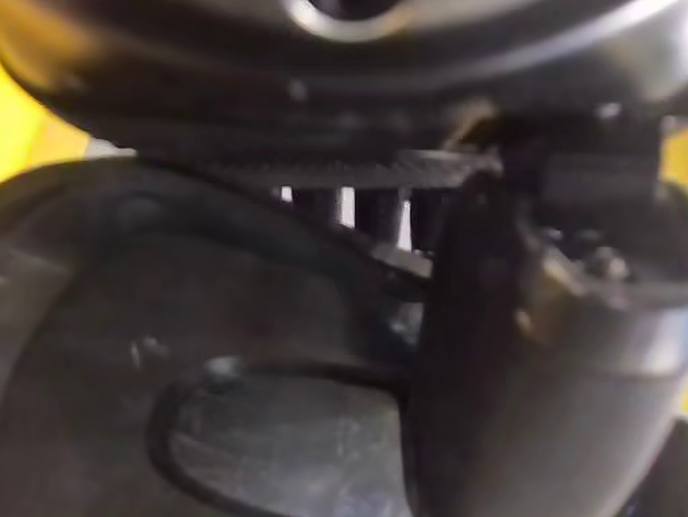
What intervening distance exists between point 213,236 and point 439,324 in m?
0.047

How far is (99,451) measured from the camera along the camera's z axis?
0.080 m

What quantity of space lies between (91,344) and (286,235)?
0.045 m

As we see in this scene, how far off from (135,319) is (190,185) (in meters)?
0.030

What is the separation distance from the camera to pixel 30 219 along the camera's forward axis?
2.97 inches

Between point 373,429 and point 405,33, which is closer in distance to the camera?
point 405,33

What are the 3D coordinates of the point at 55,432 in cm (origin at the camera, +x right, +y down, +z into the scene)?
(-5.6, 3.4, 7.9)

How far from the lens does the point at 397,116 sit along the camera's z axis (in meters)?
0.050

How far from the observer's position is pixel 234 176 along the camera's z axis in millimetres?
72

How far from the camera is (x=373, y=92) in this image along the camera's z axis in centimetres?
4.8

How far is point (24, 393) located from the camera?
3.12 inches

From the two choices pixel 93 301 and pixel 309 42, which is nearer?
pixel 309 42

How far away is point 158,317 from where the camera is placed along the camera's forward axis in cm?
8.1

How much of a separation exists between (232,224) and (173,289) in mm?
18

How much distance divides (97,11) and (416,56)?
0.034m

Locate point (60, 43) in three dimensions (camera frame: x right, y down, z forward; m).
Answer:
(-0.032, -0.024, 0.047)

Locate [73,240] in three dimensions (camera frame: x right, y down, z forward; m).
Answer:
(-0.052, -0.003, 0.079)

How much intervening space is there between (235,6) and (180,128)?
0.059 ft

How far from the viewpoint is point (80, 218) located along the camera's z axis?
77 millimetres

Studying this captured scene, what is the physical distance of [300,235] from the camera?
0.078 meters
